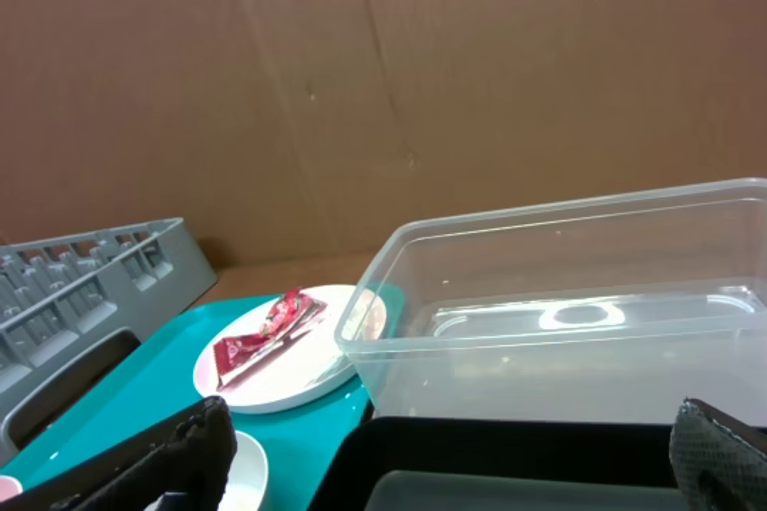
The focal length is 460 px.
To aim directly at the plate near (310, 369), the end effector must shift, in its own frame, down.
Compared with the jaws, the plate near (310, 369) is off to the left.
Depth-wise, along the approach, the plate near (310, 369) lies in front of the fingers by 27.2cm.
